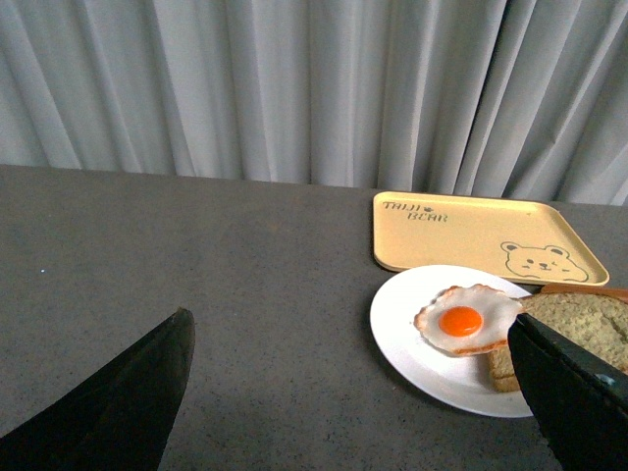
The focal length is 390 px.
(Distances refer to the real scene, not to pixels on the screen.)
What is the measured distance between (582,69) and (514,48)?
0.378 ft

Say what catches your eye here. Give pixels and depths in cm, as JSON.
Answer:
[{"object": "white plate", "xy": [412, 343], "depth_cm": 40.9}, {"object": "fried egg", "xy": [463, 318], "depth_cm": 41.0}, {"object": "pale yellow bear-print tray", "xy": [481, 231], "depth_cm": 61.3}]

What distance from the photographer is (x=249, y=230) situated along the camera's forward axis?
2.011 feet

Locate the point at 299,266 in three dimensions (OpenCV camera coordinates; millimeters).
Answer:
(-19, 34, 530)

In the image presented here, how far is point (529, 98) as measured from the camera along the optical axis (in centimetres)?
59.7

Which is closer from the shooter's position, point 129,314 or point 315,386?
point 315,386

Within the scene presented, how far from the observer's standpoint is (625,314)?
35.9 centimetres

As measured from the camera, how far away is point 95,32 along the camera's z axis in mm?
628

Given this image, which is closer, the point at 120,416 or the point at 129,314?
the point at 120,416

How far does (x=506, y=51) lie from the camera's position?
564 mm

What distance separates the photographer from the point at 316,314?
450mm

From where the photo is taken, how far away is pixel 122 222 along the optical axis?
24.89 inches

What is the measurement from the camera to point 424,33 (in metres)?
0.575

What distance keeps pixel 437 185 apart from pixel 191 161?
45.9 cm

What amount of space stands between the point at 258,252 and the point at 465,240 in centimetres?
31.0

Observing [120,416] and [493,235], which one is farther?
[493,235]

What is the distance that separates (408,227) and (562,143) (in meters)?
0.311

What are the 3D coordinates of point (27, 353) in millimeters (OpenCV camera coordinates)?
(-292, 115, 397)
